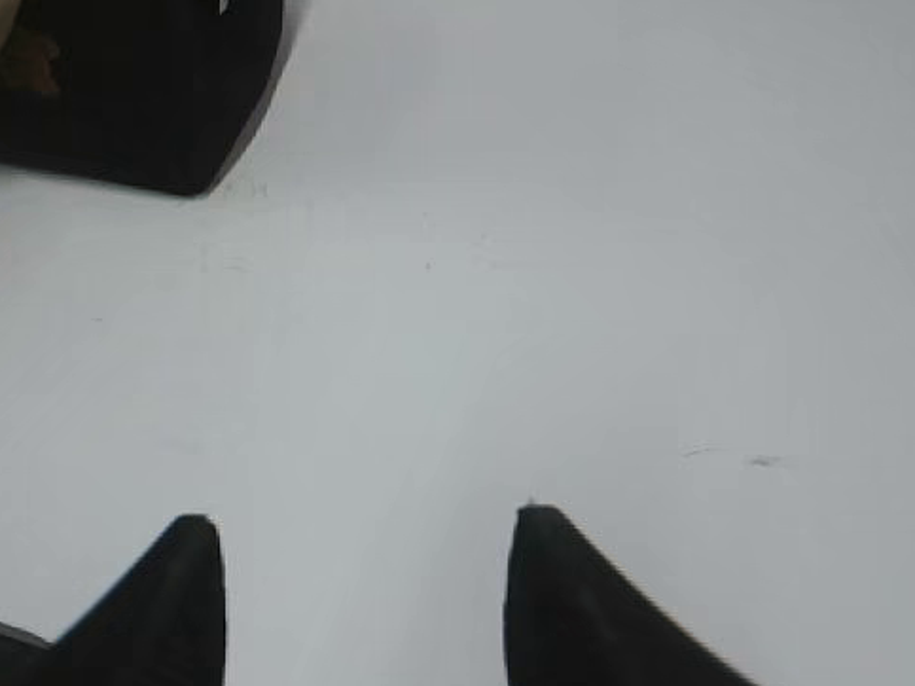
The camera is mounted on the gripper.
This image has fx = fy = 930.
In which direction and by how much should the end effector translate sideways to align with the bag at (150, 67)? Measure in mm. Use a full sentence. To line the gripper up with the bag at (150, 67), it needs to move 88 millimeters left.
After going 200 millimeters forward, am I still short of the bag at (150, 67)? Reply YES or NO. YES
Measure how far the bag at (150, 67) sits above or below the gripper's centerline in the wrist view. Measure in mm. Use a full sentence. To bring the jaws onto the bag at (150, 67) vertically in the wrist view, the gripper should travel 34 millimeters up.
